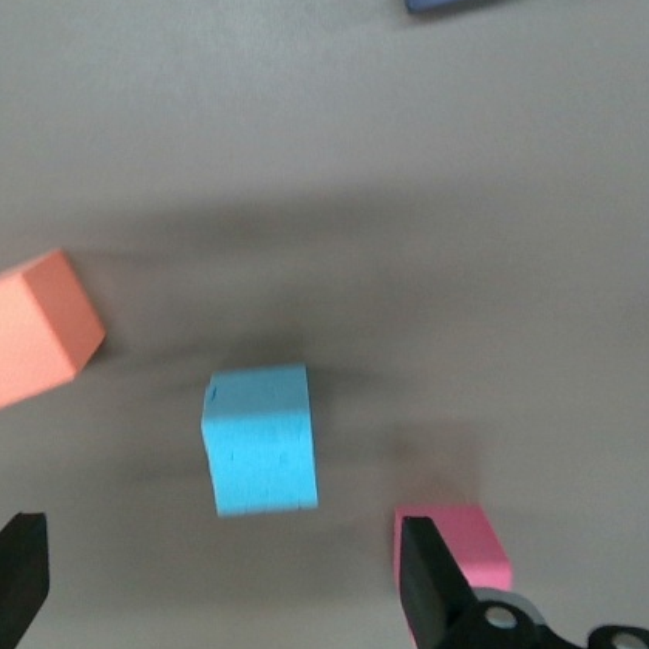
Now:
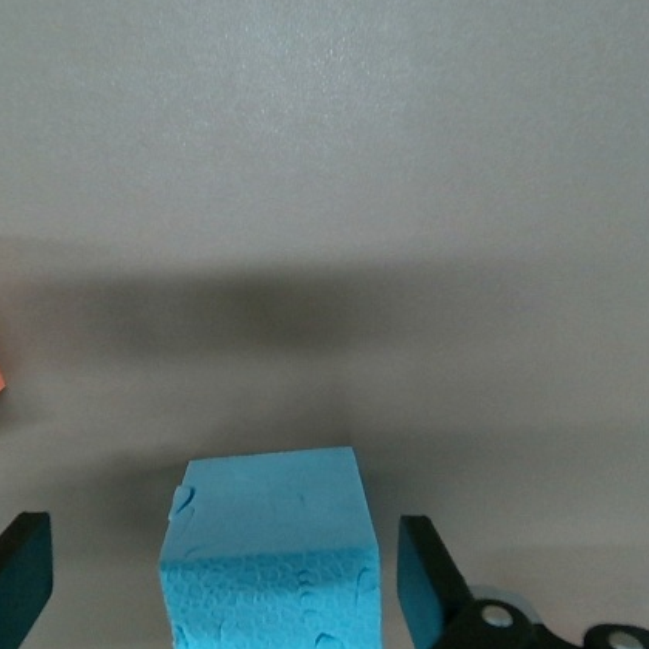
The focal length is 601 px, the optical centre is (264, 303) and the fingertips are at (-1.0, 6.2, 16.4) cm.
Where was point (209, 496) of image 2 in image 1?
[224, 392]
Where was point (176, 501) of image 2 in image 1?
[207, 395]
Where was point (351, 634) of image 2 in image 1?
[297, 456]
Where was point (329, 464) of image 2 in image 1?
[290, 374]
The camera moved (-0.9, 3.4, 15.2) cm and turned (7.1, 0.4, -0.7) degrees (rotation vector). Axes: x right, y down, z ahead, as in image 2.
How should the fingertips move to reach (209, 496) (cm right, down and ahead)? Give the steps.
Match in image 1: (224, 392)
Lens distortion: small
Corrected for the turn = (224, 392) rotated by (-7.1, -0.4, 0.7) degrees = (217, 469)
Parallax in y = 469 - 496 = -27 px
Pixels from centre = 469 - 303 = 166 px
Depth = (focal length · move down - pixels from centre · move ahead) / parallax = (601 · 3.4 - 166 · 15.2) / (-27) = (2043.4 - 2523.2) / (-27) = -479.8 / (-27) = 17.8 cm
Right of the camera = (x - centre x) · depth / focal length = (209 - 264) · 17.8 / 601 = -1.6 cm
Down from the camera = (y - centre y) · depth / focal length = (496 - 303) · 17.8 / 601 = 5.7 cm
Offset = (right, down, depth) - fingertips = (-1.6, 5.7, 17.8) - (-1.0, 6.2, 16.4) = (-0.6, -0.5, 1.4) cm
Between the fingers? maybe
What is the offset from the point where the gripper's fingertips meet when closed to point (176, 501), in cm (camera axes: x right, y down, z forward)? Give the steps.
Match in image 1: (207, 395)
Lens distortion: small, but the parallax is too slight for a reliable depth
Depth by eye ≈ 18.6 cm
Right of the camera = (x - centre x) · depth / focal length = (176 - 264) · 18.6 / 601 = -2.7 cm
Down from the camera = (y - centre y) · depth / focal length = (501 - 303) · 18.6 / 601 = 6.1 cm
Offset = (right, down, depth) - fingertips = (-2.7, 6.1, 18.6) - (-1.0, 6.2, 16.4) = (-1.7, -0.1, 2.2) cm
Between the fingers? no
